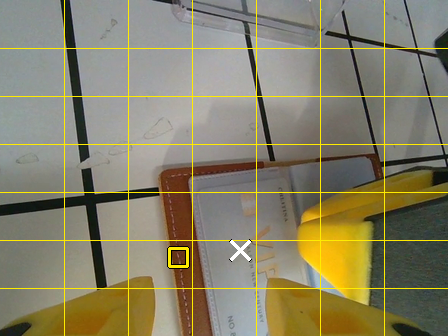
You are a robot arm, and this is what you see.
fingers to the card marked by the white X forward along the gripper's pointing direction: 0.05 metres
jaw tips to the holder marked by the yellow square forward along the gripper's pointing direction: 0.04 metres
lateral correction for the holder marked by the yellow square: left
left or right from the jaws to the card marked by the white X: right
